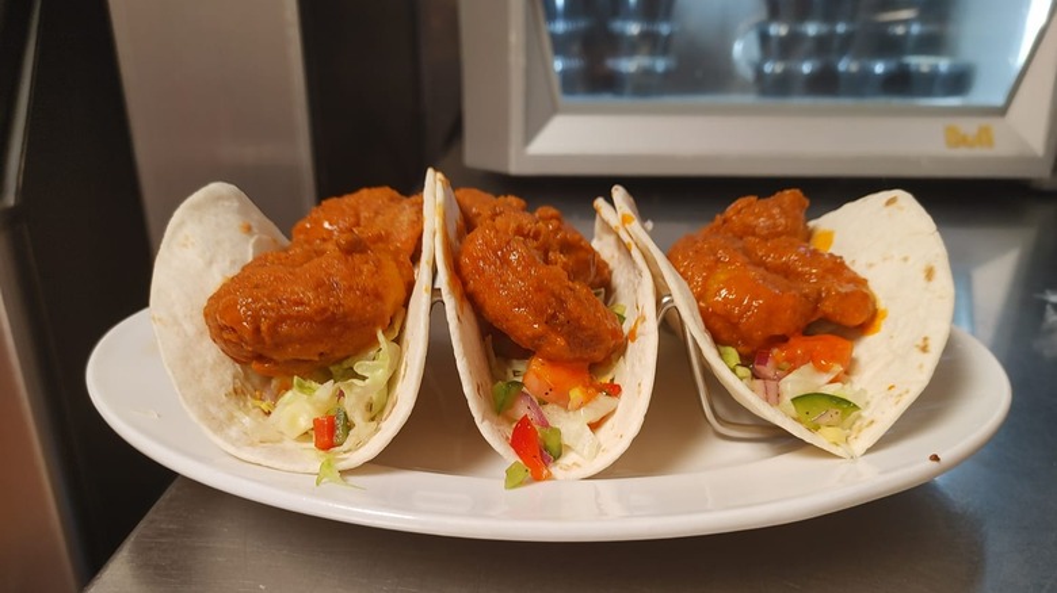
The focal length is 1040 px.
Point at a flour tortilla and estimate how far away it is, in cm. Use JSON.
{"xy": [897, 291], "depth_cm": 37.6}
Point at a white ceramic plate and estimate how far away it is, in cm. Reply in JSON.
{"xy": [568, 511], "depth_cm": 30.1}
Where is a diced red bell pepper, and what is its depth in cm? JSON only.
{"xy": [529, 448], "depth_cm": 32.8}
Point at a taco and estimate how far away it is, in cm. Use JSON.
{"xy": [824, 351], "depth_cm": 37.3}
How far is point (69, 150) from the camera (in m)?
0.497
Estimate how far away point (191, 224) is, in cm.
38.9
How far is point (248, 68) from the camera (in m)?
0.507
